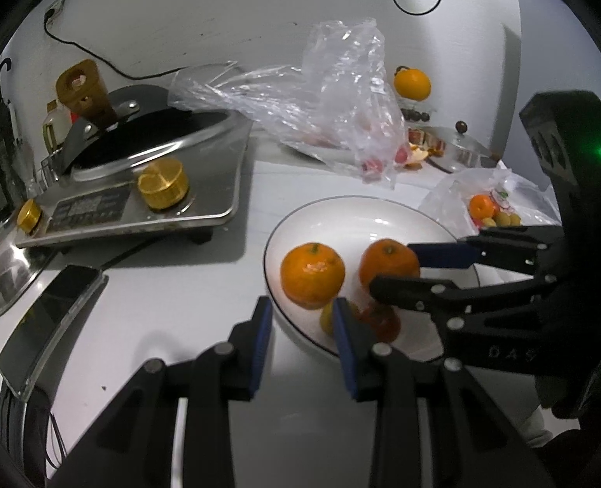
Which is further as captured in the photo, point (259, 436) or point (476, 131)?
point (476, 131)

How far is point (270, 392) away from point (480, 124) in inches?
40.96

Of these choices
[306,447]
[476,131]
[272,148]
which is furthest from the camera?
[476,131]

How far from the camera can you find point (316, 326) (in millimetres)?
145

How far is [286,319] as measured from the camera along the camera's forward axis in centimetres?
13.2

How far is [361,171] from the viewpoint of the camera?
1.109ft

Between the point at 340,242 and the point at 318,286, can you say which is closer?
the point at 318,286

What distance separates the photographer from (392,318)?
0.135 meters

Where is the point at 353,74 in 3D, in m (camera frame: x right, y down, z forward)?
(0.075, -0.241, 0.269)

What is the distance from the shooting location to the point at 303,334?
0.410 feet

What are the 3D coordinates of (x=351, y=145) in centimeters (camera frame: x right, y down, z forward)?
(7.6, -14.6, 32.8)

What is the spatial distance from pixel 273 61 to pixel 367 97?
0.309 meters

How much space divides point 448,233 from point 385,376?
18.3 centimetres

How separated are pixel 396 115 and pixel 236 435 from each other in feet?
1.489

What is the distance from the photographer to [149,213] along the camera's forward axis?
0.515 ft

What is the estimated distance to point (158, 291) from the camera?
18.1cm

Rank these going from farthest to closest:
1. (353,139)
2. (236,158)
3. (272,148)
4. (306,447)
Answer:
(272,148)
(353,139)
(236,158)
(306,447)

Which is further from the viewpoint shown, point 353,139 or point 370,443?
point 353,139

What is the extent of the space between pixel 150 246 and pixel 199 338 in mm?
132

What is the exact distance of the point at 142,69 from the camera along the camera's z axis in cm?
36.7

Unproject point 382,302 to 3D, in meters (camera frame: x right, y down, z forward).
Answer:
(0.050, 0.036, 0.137)

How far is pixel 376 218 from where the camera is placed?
0.233 metres

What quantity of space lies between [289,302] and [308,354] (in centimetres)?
3.9
